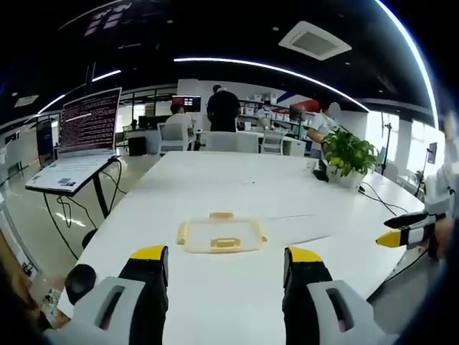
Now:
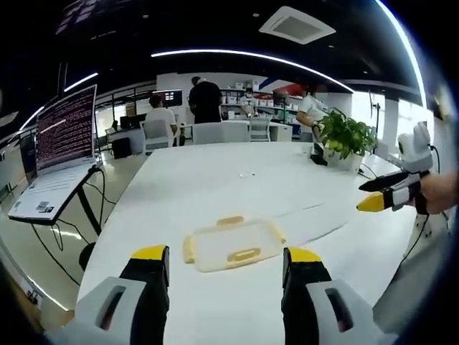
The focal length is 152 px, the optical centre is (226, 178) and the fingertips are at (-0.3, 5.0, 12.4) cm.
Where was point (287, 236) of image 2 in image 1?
[269, 236]
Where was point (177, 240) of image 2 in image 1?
[174, 227]
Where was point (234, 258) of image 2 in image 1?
[216, 244]
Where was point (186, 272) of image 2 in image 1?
[176, 250]
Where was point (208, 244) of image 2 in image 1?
[199, 232]
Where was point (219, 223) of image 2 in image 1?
[212, 216]
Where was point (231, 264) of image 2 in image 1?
[213, 249]
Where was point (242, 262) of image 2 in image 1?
[223, 249]
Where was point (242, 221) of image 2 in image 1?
[232, 217]
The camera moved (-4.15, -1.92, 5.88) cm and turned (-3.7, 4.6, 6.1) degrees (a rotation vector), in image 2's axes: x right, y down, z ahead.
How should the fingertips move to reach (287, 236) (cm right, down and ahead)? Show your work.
Same point in image 1: (269, 236)
Lens distortion: noticeable, but triangulation still works here
Corrected for the turn = (269, 236) rotated by (3.7, -4.6, -6.1) degrees = (260, 220)
Disparity in x = 260 - 287 = -27 px
Pixels from centre = 260 - 226 = 34 px
Depth = (focal length × move right - pixels from centre × move ahead) / disparity = (152 × (-4.15) - 34 × 5.88) / (-27) = (-630.8 - 199.92) / (-27) = -830.72 / (-27) = 30.8 cm
Right of the camera ≈ 13.7 cm
Down from the camera ≈ 13.2 cm
From the fingertips = (right, down, depth) - fingertips = (13.7, 13.2, 30.8) - (-0.3, 5.0, 12.4) = (14.0, 8.2, 18.4) cm
Would closing now pinch that exact spot? no
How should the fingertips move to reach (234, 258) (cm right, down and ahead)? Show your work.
Same point in image 1: (216, 244)
Lens distortion: too large to triangulate
Estimated depth ≈ 23.1 cm
Right of the camera ≈ 1.4 cm
Down from the camera ≈ 13.4 cm
From the fingertips = (right, down, depth) - fingertips = (1.4, 13.4, 23.1) - (-0.3, 5.0, 12.4) = (1.7, 8.4, 10.7) cm
Would closing now pinch that exact spot? no
